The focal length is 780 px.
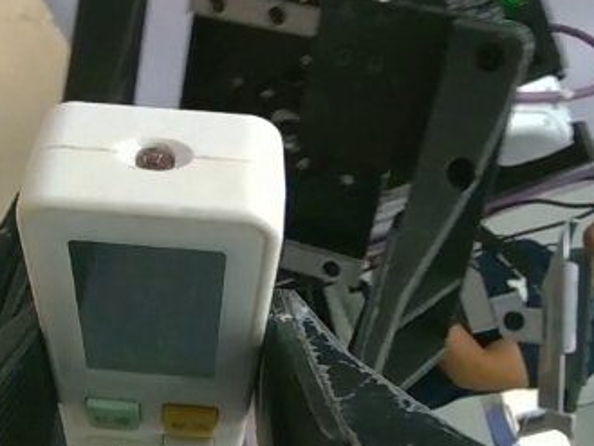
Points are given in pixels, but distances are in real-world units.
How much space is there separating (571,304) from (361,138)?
0.553 meters

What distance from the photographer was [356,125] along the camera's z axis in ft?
0.780

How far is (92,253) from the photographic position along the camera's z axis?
102 mm

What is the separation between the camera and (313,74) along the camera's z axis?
0.236 metres

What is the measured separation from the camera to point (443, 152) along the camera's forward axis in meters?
0.214

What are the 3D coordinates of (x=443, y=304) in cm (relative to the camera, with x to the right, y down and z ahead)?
(4.3, 2.4, 24.3)

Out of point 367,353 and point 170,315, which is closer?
point 170,315

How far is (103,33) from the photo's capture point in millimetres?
226

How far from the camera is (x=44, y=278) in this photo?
0.351 feet

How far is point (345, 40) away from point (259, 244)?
0.466 feet

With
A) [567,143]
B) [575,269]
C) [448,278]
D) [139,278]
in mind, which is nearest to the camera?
[139,278]

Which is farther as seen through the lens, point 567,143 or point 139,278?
point 567,143

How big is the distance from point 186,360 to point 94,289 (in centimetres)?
2.2

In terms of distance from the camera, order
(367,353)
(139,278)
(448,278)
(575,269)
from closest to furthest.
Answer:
(139,278) < (367,353) < (448,278) < (575,269)

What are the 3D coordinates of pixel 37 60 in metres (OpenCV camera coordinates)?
(-0.216, -0.134, 0.617)

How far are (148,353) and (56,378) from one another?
0.060 feet

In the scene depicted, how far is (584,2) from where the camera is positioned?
0.742 m

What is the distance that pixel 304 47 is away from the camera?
0.237m

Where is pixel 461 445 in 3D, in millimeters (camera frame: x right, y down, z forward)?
(16, 22, 81)

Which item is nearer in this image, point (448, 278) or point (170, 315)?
point (170, 315)

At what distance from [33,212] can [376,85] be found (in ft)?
0.501

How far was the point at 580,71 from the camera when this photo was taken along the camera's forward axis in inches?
30.74

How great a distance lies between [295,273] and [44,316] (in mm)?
149
